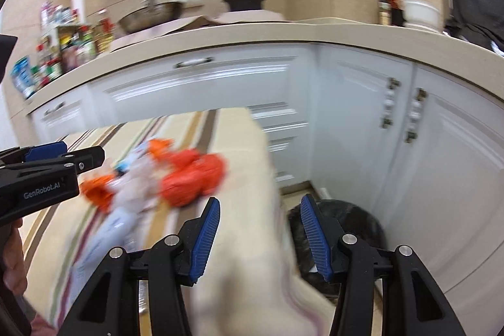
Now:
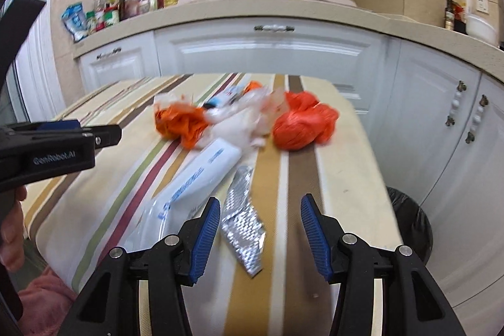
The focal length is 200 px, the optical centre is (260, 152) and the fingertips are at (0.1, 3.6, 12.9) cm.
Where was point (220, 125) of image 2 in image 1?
[119, 194]
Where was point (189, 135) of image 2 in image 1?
[102, 203]
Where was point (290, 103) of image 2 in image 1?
[174, 163]
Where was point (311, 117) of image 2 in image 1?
[186, 177]
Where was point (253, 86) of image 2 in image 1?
[153, 145]
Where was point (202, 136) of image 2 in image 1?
[110, 204]
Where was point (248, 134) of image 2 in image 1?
[142, 199]
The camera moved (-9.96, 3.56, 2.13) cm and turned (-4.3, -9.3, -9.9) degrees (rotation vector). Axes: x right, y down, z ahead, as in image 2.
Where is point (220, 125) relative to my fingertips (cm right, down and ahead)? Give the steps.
Same point in image 1: (119, 194)
Lens distortion: too large to triangulate
Depth ≈ 19.3 cm
Right of the camera = (x - centre x) × depth / focal length = (220 - 260) × 19.3 / 200 = -3.9 cm
Down from the camera = (y - centre y) × depth / focal length = (125 - 152) × 19.3 / 200 = -2.6 cm
Offset = (right, down, depth) - fingertips = (-3.9, -2.6, 19.3) - (0.1, 3.6, 12.9) = (-4.0, -6.2, 6.4) cm
Between the fingers? no
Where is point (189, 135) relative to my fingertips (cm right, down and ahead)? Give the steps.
Same point in image 1: (102, 203)
Lens distortion: too large to triangulate
Depth ≈ 20.1 cm
Right of the camera ≈ -7.4 cm
Down from the camera ≈ -1.8 cm
Offset = (right, down, depth) - fingertips = (-7.4, -1.8, 20.1) - (0.1, 3.6, 12.9) = (-7.5, -5.4, 7.2) cm
Between the fingers? no
